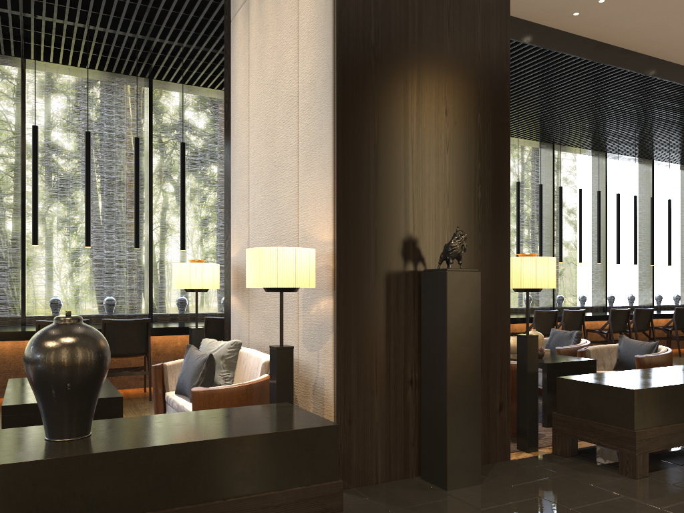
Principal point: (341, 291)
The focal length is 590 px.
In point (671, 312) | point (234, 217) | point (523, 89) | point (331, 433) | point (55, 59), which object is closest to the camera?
point (331, 433)

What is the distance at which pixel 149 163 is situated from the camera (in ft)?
25.9

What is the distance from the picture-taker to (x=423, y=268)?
3490 millimetres

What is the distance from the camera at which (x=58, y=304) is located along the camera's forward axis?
24.4 ft

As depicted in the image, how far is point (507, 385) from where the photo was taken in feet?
12.5

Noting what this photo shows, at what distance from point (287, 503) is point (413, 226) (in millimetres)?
1749

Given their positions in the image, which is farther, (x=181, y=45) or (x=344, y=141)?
(x=181, y=45)

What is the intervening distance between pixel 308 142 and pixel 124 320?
317 cm

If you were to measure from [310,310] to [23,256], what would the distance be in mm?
5199

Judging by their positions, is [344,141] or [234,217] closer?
[344,141]

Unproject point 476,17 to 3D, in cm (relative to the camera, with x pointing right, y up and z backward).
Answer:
(84, 170, -368)

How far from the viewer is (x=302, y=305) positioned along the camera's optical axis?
368 cm

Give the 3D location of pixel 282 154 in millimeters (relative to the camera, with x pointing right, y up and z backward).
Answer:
(-402, 921, -3980)

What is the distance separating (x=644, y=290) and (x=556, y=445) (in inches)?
403

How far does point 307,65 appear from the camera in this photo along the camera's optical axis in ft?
11.9

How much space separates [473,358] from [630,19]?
548 cm

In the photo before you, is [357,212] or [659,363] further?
[659,363]

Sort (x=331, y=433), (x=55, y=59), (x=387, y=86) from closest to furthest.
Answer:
1. (x=331, y=433)
2. (x=387, y=86)
3. (x=55, y=59)

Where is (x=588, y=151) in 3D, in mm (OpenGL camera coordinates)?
(4974, 2834, -11949)

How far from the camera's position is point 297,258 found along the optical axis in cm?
306

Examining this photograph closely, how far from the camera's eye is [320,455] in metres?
2.49

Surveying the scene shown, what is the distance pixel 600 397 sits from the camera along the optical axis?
3.64m

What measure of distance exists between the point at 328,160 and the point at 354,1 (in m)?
0.88
